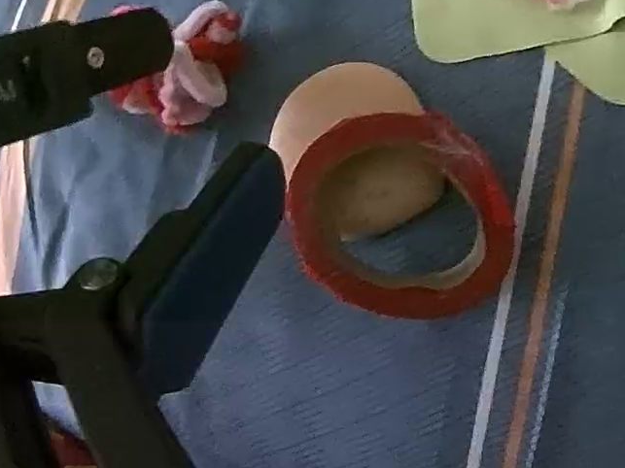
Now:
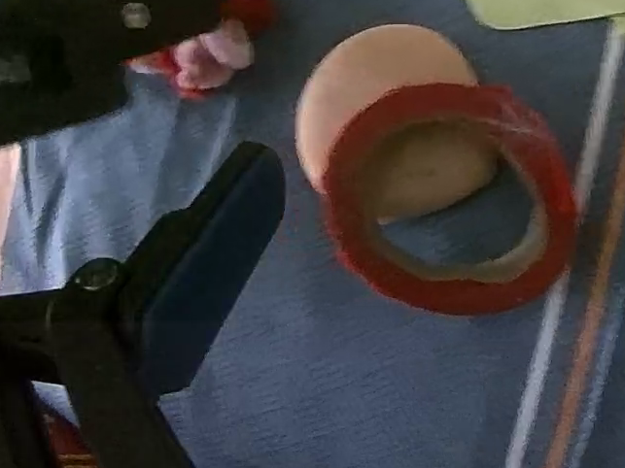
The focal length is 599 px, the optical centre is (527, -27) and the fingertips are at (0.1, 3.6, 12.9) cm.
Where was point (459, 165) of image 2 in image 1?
[409, 186]
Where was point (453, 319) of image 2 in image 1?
[410, 324]
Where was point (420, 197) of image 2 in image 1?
[376, 216]
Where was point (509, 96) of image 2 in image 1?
[446, 122]
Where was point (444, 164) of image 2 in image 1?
[396, 186]
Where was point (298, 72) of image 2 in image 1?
[269, 107]
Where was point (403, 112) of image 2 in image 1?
[356, 139]
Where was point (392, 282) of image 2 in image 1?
[354, 291]
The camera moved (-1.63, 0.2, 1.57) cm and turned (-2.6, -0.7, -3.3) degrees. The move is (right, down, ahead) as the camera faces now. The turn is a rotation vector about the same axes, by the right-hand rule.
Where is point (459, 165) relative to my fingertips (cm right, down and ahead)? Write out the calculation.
Match in image 1: (409, 186)
Lens distortion: too large to triangulate
Estimated depth ≈ 13.2 cm
Right of the camera ≈ -1.6 cm
Down from the camera ≈ 4.4 cm
Offset = (right, down, depth) - fingertips = (-1.6, 4.4, 13.2) - (0.1, 3.6, 12.9) = (-1.7, 0.8, 0.3) cm
Between the fingers? yes
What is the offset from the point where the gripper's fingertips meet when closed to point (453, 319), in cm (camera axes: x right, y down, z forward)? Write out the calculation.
Match in image 1: (410, 324)
Lens distortion: too large to triangulate
Estimated depth ≈ 12.7 cm
Right of the camera ≈ -1.8 cm
Down from the camera ≈ 8.4 cm
Offset = (right, down, depth) - fingertips = (-1.8, 8.4, 12.7) - (0.1, 3.6, 12.9) = (-1.9, 4.8, -0.2) cm
Between the fingers? no
